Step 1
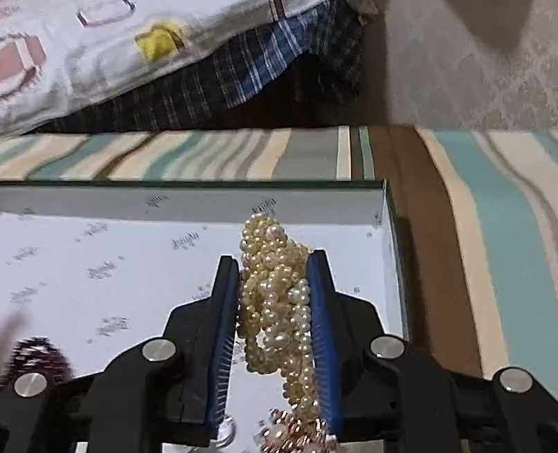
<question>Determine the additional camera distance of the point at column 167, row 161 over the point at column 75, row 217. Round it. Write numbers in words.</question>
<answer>Five centimetres.</answer>
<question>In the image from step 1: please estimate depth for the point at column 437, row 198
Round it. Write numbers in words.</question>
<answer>Twenty-seven centimetres.</answer>
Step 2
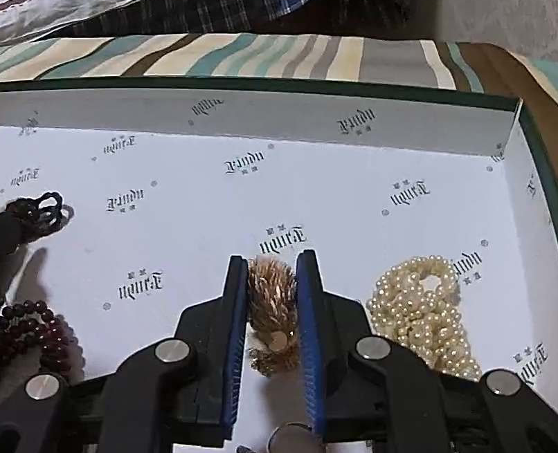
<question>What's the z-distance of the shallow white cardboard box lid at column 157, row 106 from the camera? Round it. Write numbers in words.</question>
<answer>Twenty-one centimetres.</answer>
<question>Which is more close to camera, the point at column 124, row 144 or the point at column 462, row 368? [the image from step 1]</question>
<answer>The point at column 462, row 368.</answer>
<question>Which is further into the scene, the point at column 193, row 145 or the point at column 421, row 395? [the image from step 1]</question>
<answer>The point at column 193, row 145.</answer>
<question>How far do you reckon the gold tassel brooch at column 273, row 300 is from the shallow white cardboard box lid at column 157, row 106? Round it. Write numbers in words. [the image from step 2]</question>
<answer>Thirteen centimetres.</answer>
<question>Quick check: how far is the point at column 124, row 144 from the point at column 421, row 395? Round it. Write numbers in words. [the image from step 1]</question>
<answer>Forty centimetres.</answer>
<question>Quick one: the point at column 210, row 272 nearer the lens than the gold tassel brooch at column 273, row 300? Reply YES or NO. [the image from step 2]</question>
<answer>NO.</answer>
